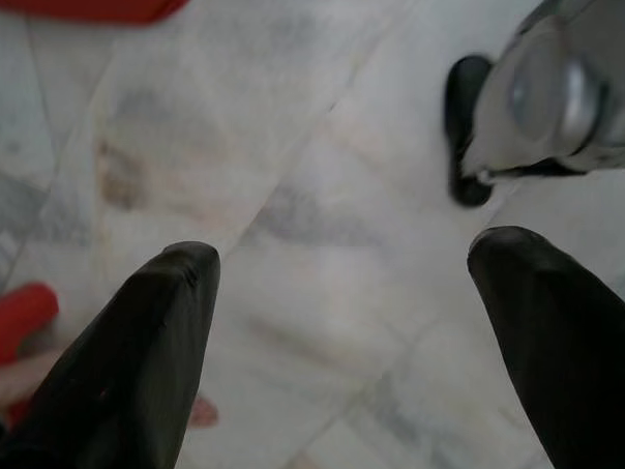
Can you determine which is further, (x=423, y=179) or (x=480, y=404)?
(x=480, y=404)

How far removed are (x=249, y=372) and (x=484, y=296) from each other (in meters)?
0.671

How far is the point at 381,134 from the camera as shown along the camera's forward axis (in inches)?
22.24

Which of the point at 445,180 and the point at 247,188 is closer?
the point at 445,180

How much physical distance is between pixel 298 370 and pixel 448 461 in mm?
286

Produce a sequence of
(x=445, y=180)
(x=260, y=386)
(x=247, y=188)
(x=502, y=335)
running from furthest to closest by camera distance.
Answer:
(x=260, y=386), (x=247, y=188), (x=445, y=180), (x=502, y=335)

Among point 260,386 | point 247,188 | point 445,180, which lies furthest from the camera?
point 260,386

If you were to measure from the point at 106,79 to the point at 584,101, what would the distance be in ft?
2.063

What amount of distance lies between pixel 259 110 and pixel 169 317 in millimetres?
554

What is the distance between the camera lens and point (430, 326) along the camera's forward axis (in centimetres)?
62.5

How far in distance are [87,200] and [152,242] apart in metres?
0.128

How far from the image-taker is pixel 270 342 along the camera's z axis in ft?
2.266

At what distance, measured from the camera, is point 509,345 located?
0.087 meters

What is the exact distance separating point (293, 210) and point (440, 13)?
0.318 meters

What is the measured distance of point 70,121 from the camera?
2.143 feet

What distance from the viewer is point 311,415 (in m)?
0.716

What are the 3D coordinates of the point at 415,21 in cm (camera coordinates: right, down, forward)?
(12.6, -26.1, 50.7)

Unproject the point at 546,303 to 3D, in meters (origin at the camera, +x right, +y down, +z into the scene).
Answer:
(0.041, 0.012, 0.072)

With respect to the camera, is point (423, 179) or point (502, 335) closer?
point (502, 335)

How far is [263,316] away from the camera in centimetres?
68.0

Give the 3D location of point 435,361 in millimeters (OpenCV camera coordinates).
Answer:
(187, 194, 640)

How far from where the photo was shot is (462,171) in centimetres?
54.1

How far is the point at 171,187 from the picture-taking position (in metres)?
0.650
